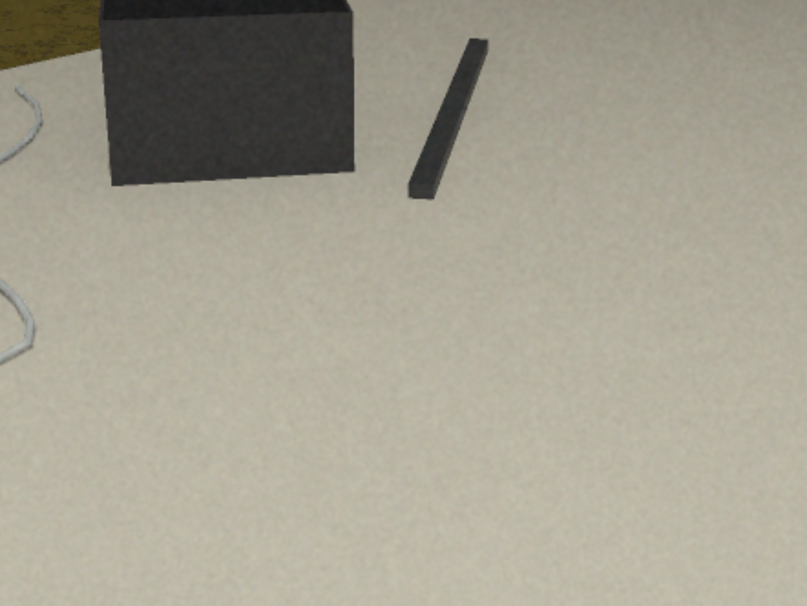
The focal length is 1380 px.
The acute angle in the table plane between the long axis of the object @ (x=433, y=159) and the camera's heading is 9°.
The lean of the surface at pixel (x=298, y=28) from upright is 0°.
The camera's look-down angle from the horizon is 27°.
